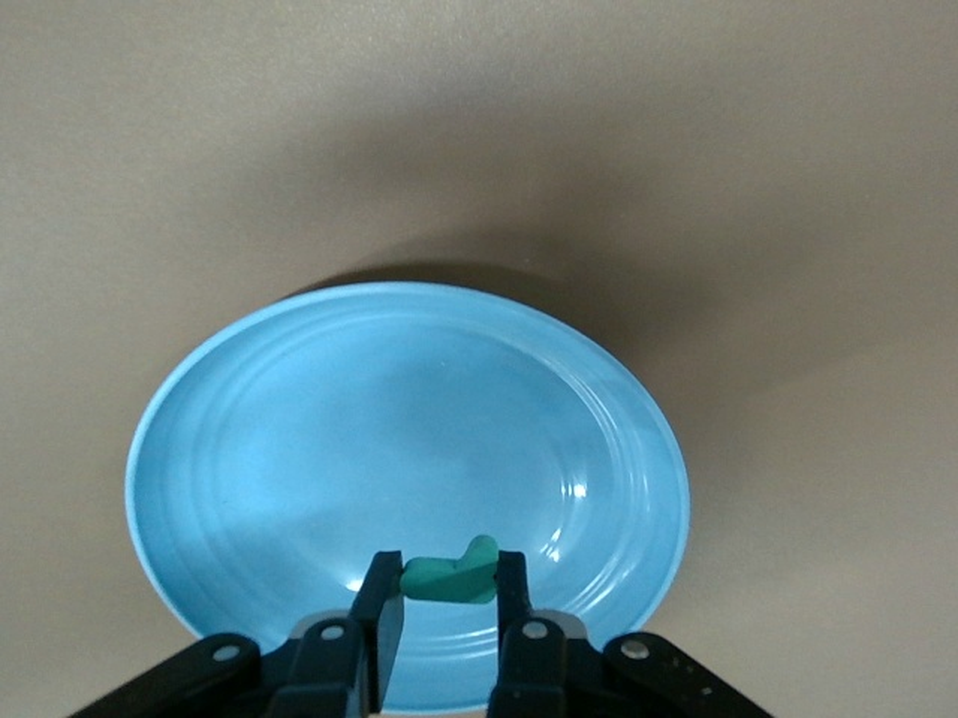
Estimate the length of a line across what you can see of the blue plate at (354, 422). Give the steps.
Actual span ≈ 18.0 cm
Opposite edges: (127, 468), (681, 463)
Span in the image = √((681 − 127)² + (468 − 463)²) = 554 px
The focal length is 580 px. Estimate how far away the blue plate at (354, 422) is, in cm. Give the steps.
Distance = focal length × actual span / span in the image = 580 × 18.0 / 554 = 18.8 cm
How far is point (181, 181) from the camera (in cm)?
17.3
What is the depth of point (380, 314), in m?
0.184
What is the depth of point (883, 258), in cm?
19.1
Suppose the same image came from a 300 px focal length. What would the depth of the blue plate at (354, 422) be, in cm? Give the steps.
Distance = focal length × actual span / span in the image = 300 × 18.0 / 554 = 9.7 cm
